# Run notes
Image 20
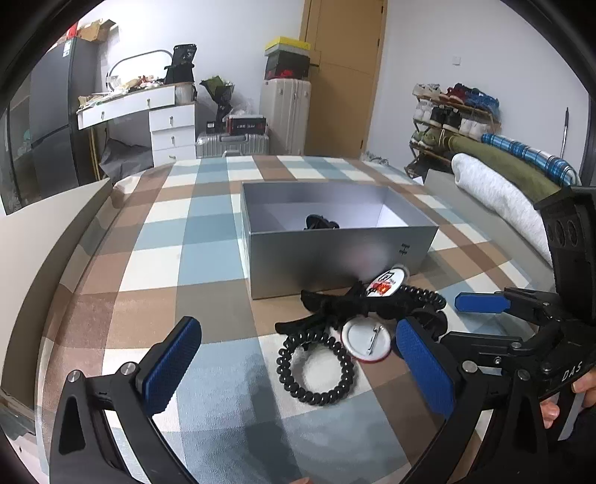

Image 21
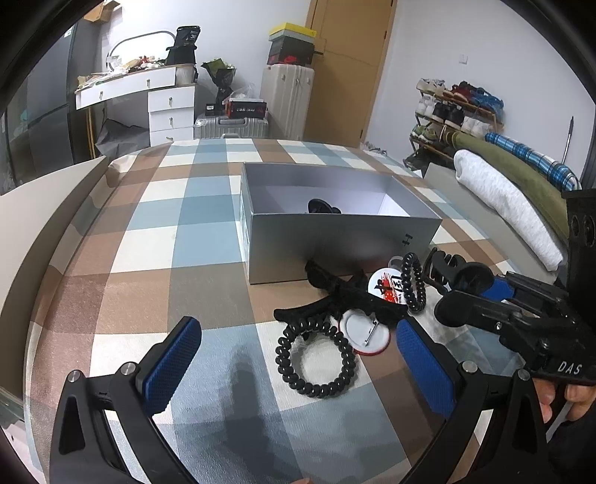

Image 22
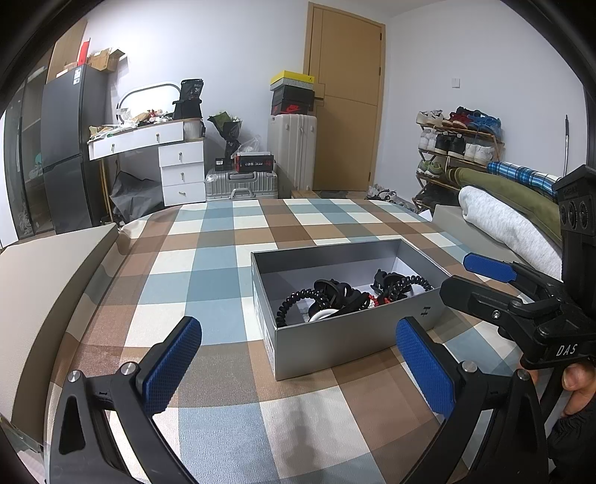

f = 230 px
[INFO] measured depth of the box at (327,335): 15.2 centimetres
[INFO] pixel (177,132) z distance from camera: 126.3 centimetres
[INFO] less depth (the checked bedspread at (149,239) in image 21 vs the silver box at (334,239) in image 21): The silver box
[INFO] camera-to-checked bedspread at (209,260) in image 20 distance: 22.0 centimetres
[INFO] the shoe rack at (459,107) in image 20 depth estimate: 97.9 centimetres
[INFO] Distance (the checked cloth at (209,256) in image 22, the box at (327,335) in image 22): 23.1 centimetres
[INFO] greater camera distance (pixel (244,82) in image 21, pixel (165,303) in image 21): Pixel (244,82) in image 21
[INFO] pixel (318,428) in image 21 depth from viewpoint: 10.6 centimetres
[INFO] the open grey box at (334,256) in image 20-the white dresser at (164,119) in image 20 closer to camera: The open grey box
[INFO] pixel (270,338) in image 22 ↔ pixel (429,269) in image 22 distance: 17.8 centimetres
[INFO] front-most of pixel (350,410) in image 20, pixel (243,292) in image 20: Pixel (350,410) in image 20
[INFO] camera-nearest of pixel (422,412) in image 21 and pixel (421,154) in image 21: Pixel (422,412) in image 21
